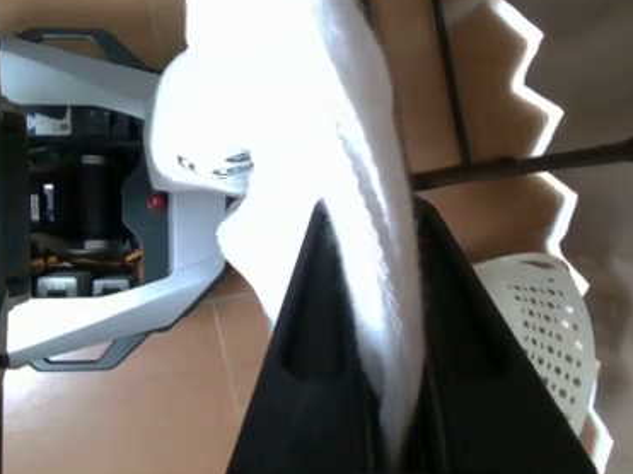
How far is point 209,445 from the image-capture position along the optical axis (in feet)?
4.126

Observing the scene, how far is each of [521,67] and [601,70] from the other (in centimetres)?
25.1

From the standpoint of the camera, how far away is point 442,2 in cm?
118.8

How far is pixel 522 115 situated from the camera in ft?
4.025

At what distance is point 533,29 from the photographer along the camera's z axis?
3.867ft

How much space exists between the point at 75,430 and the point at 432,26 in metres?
1.177

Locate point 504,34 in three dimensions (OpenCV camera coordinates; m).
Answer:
(0.417, -0.449, 1.207)

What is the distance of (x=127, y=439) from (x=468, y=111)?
1.048 metres

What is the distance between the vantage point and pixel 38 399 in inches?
47.62

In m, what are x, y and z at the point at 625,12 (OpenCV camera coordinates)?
(0.519, -0.377, 0.903)

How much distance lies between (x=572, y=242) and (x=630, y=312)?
215 millimetres

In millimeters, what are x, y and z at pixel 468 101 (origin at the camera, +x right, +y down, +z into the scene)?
(337, -301, 1214)

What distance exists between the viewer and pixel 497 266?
1.111m

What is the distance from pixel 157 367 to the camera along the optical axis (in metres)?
1.230

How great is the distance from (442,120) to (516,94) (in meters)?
0.180

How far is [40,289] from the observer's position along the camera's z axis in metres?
0.970

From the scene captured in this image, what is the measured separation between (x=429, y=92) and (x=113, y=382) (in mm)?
938

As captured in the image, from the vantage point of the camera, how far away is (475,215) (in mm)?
1227
